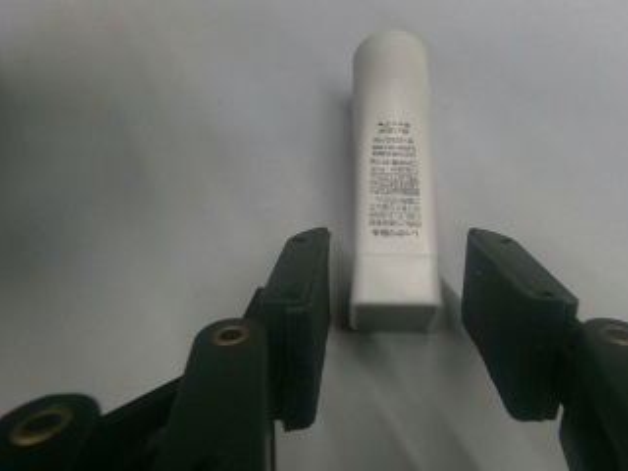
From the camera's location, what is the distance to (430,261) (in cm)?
8.1

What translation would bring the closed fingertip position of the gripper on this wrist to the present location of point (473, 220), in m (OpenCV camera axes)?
(0.028, -0.011, 0.009)

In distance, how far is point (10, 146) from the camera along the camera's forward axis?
14.6 centimetres

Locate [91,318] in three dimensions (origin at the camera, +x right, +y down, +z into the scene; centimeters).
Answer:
(-5.6, 2.1, 11.2)

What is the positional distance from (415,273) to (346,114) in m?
0.08

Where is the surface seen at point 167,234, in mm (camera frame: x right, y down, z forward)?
(-41, 0, 124)

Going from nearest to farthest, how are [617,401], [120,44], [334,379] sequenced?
[617,401] → [334,379] → [120,44]

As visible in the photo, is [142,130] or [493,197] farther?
[142,130]

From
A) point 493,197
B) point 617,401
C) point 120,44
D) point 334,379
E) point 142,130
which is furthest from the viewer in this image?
point 120,44

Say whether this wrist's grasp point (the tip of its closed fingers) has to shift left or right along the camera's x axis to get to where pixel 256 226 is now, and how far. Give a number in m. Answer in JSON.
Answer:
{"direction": "left", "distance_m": 0.035}

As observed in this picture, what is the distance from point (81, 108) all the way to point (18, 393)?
0.311 ft

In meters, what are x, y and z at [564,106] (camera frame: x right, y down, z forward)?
(0.089, -0.046, 0.143)

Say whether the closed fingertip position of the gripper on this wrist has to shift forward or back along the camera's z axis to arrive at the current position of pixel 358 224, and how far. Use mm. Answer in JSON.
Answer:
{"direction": "back", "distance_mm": 25}

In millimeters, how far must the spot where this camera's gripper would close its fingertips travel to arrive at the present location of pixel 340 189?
29

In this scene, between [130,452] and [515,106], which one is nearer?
[130,452]

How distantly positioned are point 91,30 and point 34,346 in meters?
0.13

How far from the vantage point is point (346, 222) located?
0.404ft

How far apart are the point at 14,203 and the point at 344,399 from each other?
4.40 inches

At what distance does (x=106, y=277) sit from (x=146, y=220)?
0.063 ft

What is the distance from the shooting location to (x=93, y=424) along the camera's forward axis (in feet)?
0.18

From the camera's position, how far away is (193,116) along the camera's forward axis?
149 millimetres

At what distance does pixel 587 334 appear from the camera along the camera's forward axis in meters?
0.06

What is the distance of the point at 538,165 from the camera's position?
130 millimetres

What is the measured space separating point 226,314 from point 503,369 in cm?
6.7

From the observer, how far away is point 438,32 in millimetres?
168

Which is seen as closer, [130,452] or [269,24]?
[130,452]

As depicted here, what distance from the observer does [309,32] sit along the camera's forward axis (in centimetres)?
17.1
